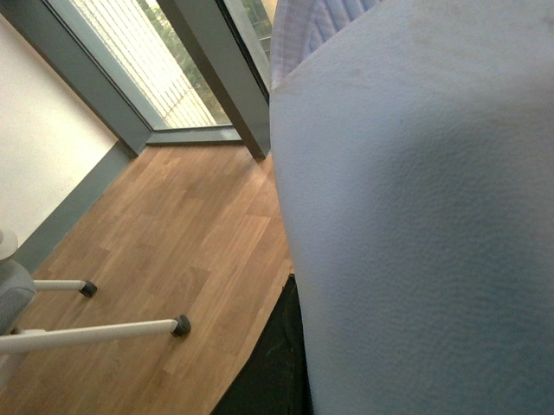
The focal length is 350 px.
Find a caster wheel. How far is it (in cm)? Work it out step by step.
Position in the image: (183, 324)
Opposite edges: (179, 337), (185, 316)
Span in pixels = √((185 − 179)² + (337 − 316)²) = 22 px
True span ≈ 5.1 cm
Depth = focal length × true span ÷ span in pixels = 350 × 5.1 ÷ 22 = 81.1 cm
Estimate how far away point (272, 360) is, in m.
0.065
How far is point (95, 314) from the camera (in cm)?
103.3
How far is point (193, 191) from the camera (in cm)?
127.2
